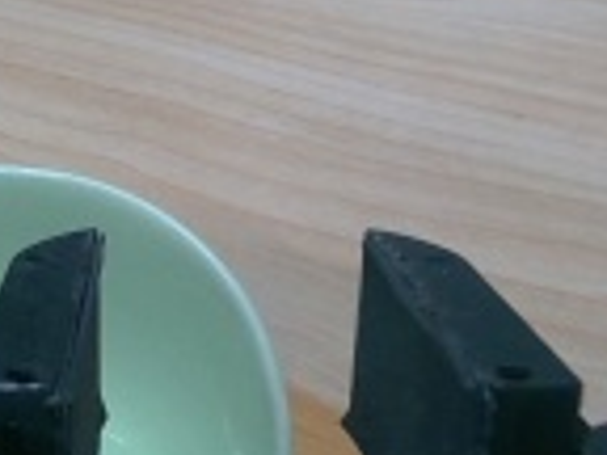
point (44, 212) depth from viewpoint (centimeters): 16.2
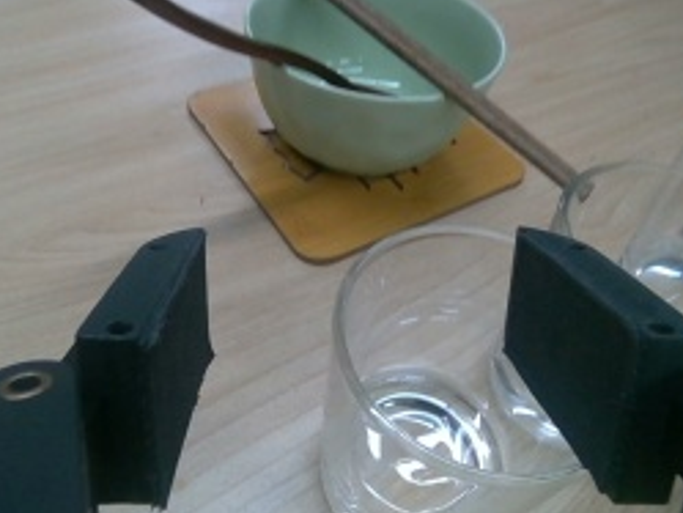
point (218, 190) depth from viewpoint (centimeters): 28.7
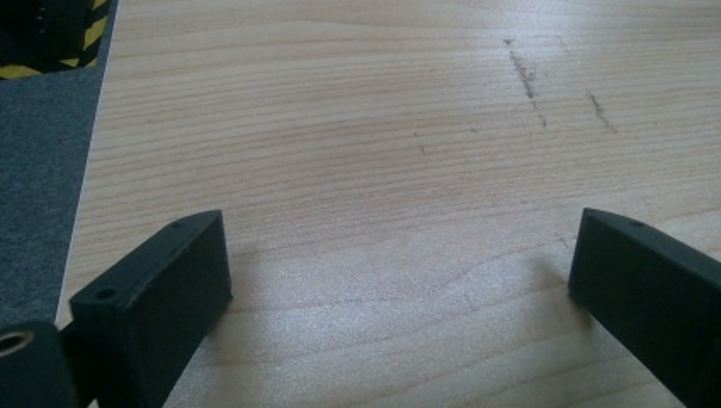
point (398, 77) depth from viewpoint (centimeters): 13.3
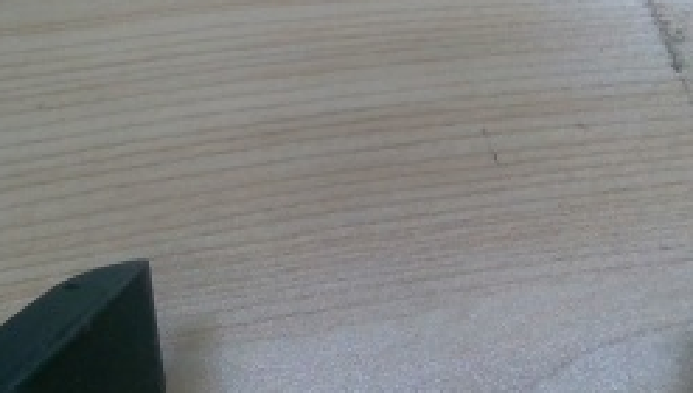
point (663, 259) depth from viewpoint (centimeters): 10.2
